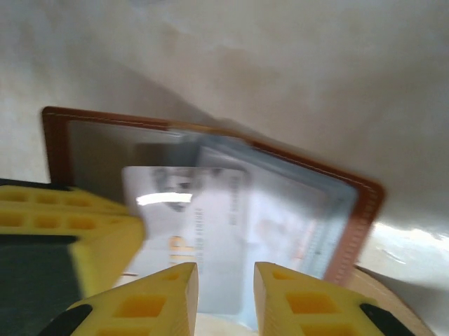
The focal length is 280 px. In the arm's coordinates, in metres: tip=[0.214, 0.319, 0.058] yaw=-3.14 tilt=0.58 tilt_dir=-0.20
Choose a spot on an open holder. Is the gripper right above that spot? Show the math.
Open holder: pixel (56, 140)
Going straight down, the gripper lands at: (270, 227)
Offset right in the image ~ -0.096 m
Offset up in the image ~ 0.035 m
Image right, in the arm's axes = (cos(yaw), sin(yaw)) = (cos(-3.14), sin(-3.14)) = (-1.000, -0.002)
Image up, in the arm's axes = (-sin(yaw), cos(yaw)) = (0.002, -1.000)
Move = offset right * image right + offset up * image up = -0.096 * (-1.000, -0.002) + 0.035 * (0.002, -1.000) = (0.096, -0.035) m
Goal = tip + move = (0.214, 0.319) + (0.096, -0.035) = (0.310, 0.284) m
Distance to move = sqrt(0.096**2 + (-0.035)**2) = 0.102 m
Lined up (within 0.02 m)? 0.102 >= 0.02, so no
